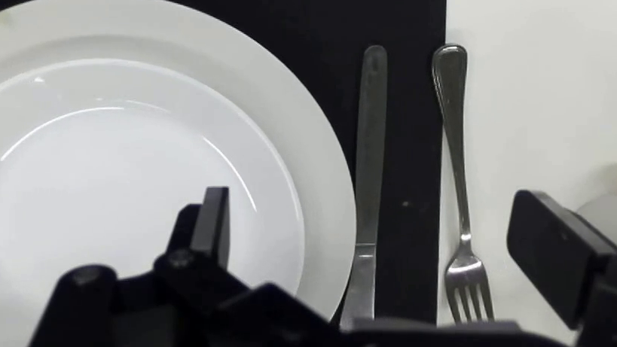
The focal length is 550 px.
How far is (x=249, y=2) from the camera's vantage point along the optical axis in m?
0.265

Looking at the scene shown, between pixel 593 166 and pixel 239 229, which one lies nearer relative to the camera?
pixel 239 229

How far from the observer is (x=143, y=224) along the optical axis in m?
0.288

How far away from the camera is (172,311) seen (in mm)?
111

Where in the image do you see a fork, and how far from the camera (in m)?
[453, 120], 0.298 m

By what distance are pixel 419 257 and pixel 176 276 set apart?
237 mm

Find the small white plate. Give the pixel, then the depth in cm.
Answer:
(93, 173), 27.6 cm

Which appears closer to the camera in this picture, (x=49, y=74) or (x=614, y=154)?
(x=49, y=74)

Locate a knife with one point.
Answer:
(371,151)

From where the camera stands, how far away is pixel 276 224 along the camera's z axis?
285 millimetres

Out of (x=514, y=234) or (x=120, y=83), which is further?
(x=120, y=83)

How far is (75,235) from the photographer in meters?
0.286

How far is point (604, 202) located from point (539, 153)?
0.047 meters

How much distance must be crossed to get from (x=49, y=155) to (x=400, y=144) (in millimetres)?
182

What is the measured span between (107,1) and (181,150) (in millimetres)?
79

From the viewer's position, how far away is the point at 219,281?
109mm

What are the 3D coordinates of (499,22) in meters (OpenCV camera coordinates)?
(0.097, -0.078, 0.284)

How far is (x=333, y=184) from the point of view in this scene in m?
0.279

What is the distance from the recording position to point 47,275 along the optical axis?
290mm

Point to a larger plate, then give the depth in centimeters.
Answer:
[108, 14], 24.3 centimeters

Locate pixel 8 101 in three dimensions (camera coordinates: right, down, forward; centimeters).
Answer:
(-14.2, -3.4, 25.3)
